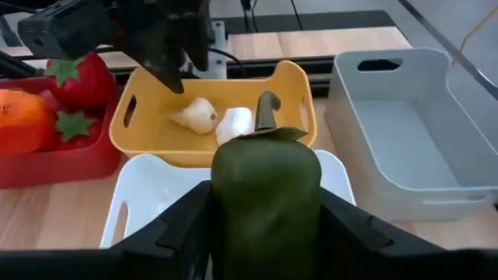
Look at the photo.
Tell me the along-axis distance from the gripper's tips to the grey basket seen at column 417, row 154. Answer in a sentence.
In the gripper's forward direction, the gap from the tips to the grey basket seen at column 417, row 154 measures 8.6 inches.
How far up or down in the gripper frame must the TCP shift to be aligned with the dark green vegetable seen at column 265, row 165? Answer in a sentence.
For the arm to point straight at the dark green vegetable seen at column 265, row 165, its up/down shift in the gripper's own frame is 0.8 inches up.
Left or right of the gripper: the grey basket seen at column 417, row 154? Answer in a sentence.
Measured against the claw, the grey basket seen at column 417, row 154 lies right.
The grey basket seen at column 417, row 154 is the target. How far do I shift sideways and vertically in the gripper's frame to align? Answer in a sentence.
Aligning the claw with the grey basket seen at column 417, row 154 in the end effector's frame takes 8.8 inches right and 2.8 inches down.
